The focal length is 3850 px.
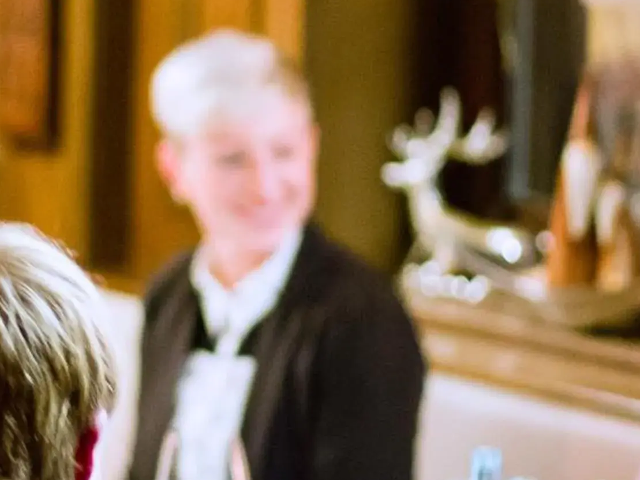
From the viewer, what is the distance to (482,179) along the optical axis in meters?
8.23

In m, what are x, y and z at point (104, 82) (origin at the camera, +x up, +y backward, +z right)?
(0.39, -9.44, -0.53)

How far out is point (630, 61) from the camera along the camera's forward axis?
24.1 feet

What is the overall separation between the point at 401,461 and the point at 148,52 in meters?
3.39

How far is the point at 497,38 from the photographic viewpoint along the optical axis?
8165 millimetres

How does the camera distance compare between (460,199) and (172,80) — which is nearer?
(172,80)

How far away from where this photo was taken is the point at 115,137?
9530 mm

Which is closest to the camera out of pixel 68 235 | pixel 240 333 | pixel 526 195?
pixel 240 333

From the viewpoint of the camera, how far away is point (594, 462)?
6664 mm

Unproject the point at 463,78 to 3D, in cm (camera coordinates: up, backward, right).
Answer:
(35, -833, 31)

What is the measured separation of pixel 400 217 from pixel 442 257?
15.9 inches

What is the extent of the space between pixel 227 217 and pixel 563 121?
5.42 ft

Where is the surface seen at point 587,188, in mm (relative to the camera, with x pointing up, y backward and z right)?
(99, -7459, 516)

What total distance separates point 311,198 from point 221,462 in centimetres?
167

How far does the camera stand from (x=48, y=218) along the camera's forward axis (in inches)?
386

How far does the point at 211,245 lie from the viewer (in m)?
6.47

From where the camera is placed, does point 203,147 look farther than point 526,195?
No

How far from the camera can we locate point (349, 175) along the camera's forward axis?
8.45 meters

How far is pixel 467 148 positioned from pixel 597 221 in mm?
824

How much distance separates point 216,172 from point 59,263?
11.6 feet

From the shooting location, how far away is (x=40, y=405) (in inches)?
108

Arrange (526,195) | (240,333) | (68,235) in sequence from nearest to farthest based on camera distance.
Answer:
1. (240,333)
2. (526,195)
3. (68,235)

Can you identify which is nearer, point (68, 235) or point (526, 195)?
point (526, 195)
